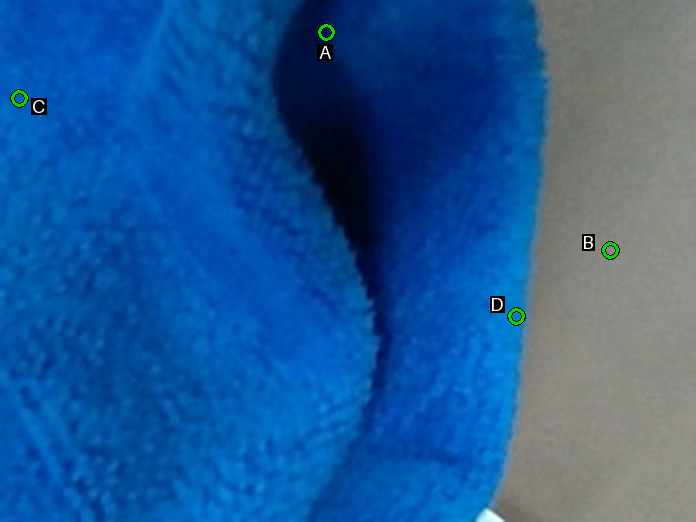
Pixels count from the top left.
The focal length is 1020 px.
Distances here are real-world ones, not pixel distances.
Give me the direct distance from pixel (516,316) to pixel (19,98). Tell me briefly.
Estimated: 57mm.
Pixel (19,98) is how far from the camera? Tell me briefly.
109mm from the camera.
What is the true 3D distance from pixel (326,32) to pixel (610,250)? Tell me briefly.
Roughly 156mm in a straight line.
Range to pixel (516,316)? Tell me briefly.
107mm or so.
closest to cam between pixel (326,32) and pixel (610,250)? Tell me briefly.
Pixel (326,32), by the look of it.
